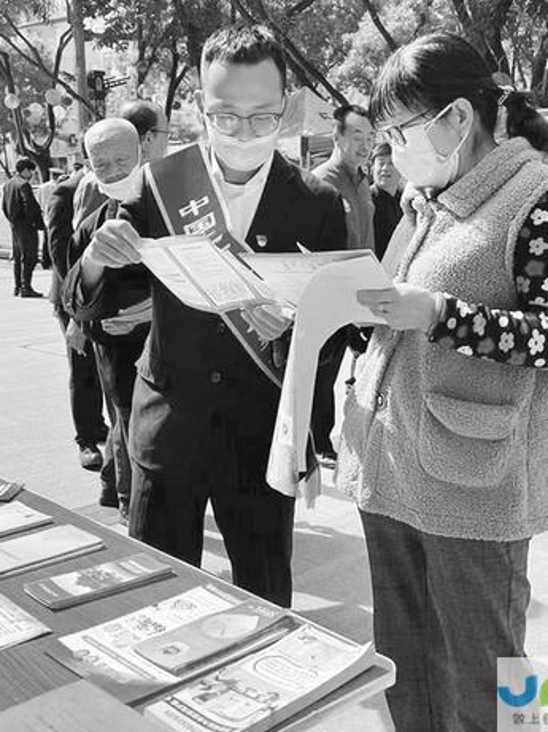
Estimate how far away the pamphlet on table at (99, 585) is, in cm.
170.2
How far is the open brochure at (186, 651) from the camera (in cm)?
149.6
